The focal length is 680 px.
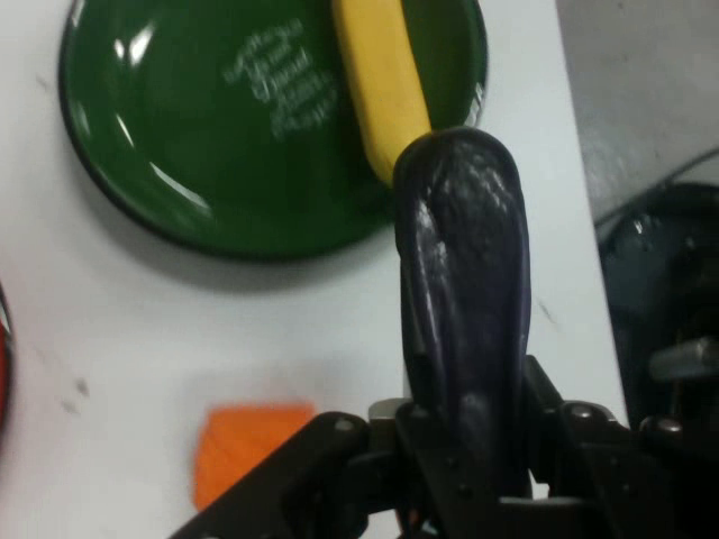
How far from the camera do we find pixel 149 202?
13.29 inches

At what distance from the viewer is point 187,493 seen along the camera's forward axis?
0.338m

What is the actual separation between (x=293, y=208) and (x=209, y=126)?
67 mm

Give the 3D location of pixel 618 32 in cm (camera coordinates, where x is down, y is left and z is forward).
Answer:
(-35.3, -38.4, 102.1)

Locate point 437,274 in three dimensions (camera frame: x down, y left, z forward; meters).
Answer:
(0.001, -0.018, 0.160)

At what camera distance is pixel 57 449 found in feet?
1.117

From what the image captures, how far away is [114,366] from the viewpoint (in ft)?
1.145

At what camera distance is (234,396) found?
347 mm

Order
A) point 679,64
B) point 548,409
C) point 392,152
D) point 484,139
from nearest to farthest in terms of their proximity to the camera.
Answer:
point 548,409 < point 484,139 < point 392,152 < point 679,64

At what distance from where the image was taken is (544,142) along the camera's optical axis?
1.243 feet

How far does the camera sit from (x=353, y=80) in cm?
34.8

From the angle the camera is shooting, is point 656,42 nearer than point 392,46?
No

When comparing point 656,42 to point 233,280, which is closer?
point 233,280

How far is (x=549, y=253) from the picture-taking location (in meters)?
0.366

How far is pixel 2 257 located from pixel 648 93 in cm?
92.1

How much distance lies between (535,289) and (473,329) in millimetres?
212

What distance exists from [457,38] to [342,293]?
14.9 cm

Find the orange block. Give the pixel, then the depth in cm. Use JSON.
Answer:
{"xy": [240, 449], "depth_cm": 28.8}
